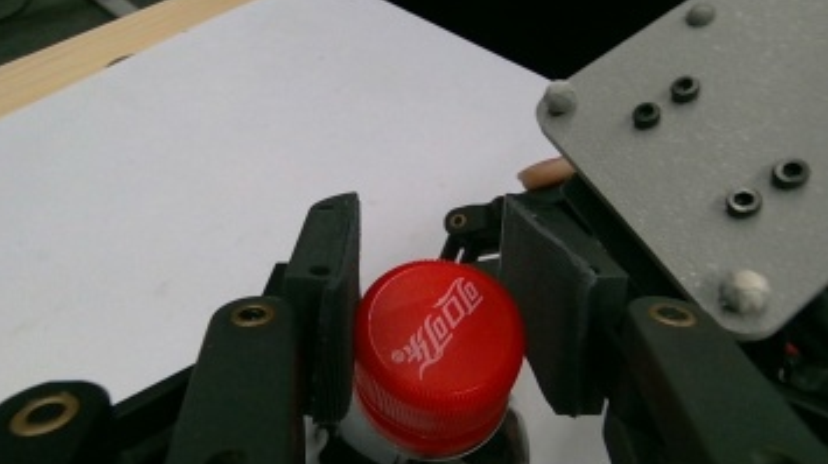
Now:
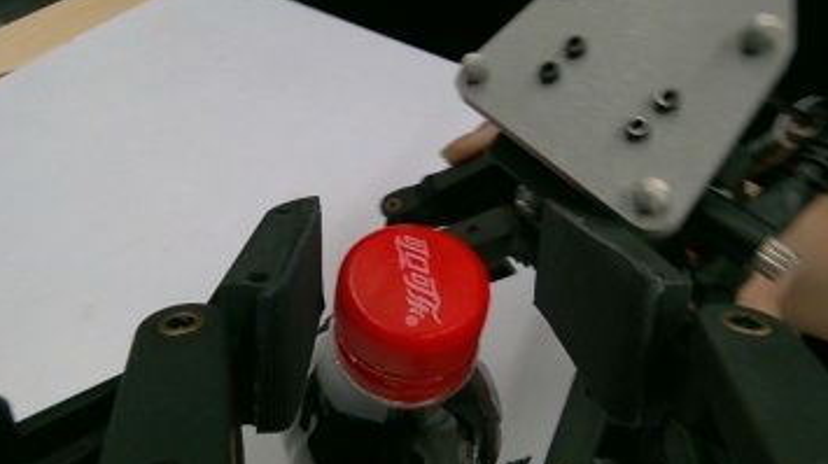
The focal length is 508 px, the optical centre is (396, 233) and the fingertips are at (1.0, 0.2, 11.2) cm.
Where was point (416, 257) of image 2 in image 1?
[450, 300]
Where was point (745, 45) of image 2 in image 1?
out of view
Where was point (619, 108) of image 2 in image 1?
[725, 173]
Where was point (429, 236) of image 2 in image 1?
[474, 279]
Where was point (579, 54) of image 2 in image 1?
[688, 99]
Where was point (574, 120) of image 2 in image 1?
[666, 177]
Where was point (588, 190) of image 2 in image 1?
[665, 265]
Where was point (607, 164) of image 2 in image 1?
[696, 239]
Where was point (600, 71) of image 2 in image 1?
[711, 123]
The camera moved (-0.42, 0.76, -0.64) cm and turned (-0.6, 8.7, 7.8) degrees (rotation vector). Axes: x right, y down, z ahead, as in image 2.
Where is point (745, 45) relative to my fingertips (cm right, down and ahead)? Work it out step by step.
Match in image 1: out of view, so can't triangulate
Depth: about 12.4 cm
Right of the camera = (x - centre x) * depth / focal length = (745 - 396) * 12.4 / 508 = 8.5 cm
Down from the camera = (y - centre y) * depth / focal length = (45 - 233) * 12.4 / 508 = -4.6 cm
Offset = (right, down, depth) - fingertips = (8.5, -4.6, 12.4) - (1.0, 0.2, 11.2) = (7.5, -4.8, 1.2) cm
Between the fingers? no
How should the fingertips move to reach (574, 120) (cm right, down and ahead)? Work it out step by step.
Match in image 1: (666, 177)
Lens distortion: small
With the camera's turn undone = (666, 177) rotated by (0.6, -8.7, -7.8) degrees = (565, 146)
Parallax in y = 146 - 120 = 26 px
Pixels from centre = 146 - 233 = -87 px
Depth = (focal length * move down - pixels from centre * move ahead) / parallax = (508 * 0.76 - (-87) * (-0.64)) / 26 = (386.08 - 55.68) / 26 = 330.4 / 26 = 12.7 cm
Right of the camera = (x - centre x) * depth / focal length = (574 - 396) * 12.7 / 508 = 4.5 cm
Down from the camera = (y - centre y) * depth / focal length = (120 - 233) * 12.7 / 508 = -2.8 cm
Offset = (right, down, depth) - fingertips = (4.5, -2.8, 12.7) - (1.0, 0.2, 11.2) = (3.5, -3.0, 1.5) cm
Between the fingers? no
